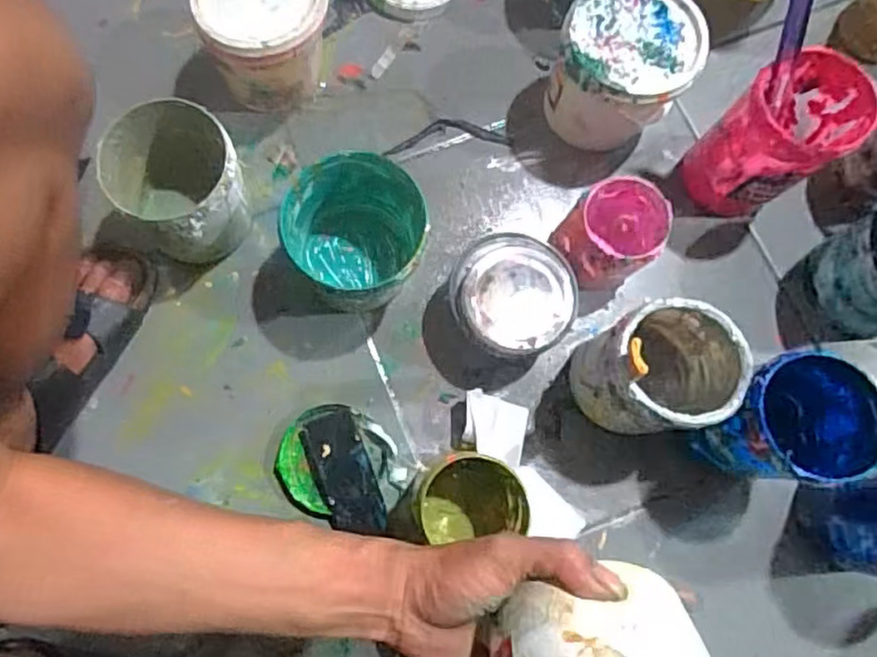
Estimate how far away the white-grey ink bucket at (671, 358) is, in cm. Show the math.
Edges: (567, 366), (753, 366)
Physical size ≈ 16.2 cm
Size in pixels = 753 - 567 = 186 px
Focal length ≈ 660 px
Distance = focal length · physical size / size in pixels = 660 · 16.2 / 186 = 57.5 cm
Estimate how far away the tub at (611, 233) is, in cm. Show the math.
Edges: (567, 263), (663, 194)
Physical size ≈ 11.3 cm
Size in pixels = √((663 - 567)² + (263 - 194)²) = 118 px
Distance = focal length · physical size / size in pixels = 660 · 11.3 / 118 = 63.2 cm
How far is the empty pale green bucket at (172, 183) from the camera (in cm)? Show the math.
Edges: (174, 97), (174, 263)
Physical size ≈ 15.8 cm
Size in pixels = 263 - 97 = 166 px
Distance = focal length · physical size / size in pixels = 660 · 15.8 / 166 = 62.8 cm
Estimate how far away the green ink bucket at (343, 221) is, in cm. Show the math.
Edges: (350, 152), (350, 308)
Physical size ≈ 14.4 cm
Size in pixels = 308 - 152 = 156 px
Distance = focal length · physical size / size in pixels = 660 · 14.4 / 156 = 60.9 cm
